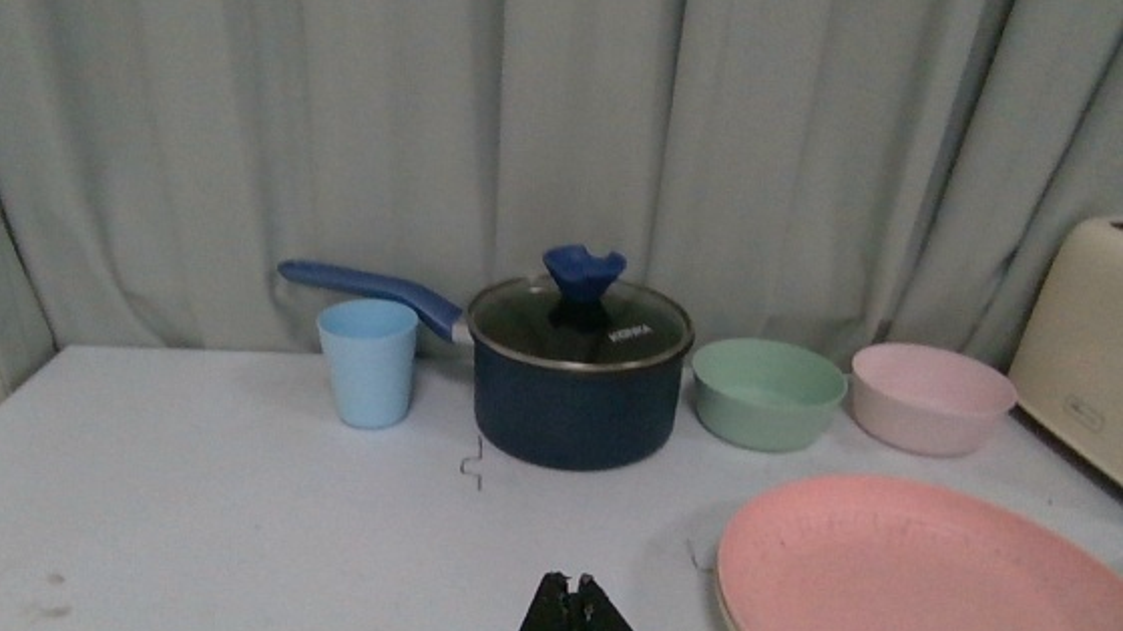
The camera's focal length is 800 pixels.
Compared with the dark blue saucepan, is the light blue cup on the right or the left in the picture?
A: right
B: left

B

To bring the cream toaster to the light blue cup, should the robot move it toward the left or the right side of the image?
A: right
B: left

B

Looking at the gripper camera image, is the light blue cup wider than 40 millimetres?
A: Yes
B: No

A

